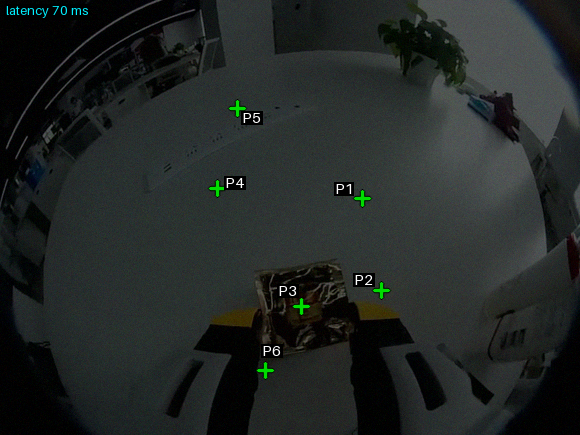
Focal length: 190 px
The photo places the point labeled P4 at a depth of 19.8 centimeters.
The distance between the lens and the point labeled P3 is 10.7 centimeters.
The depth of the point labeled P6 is 10.7 centimeters.
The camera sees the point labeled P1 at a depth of 18.5 centimeters.
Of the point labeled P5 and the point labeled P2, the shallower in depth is the point labeled P2.
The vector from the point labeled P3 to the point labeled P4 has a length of 15.3 centimeters.
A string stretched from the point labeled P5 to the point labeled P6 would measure 38.3 centimeters.
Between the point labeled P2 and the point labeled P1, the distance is 9.2 centimeters.
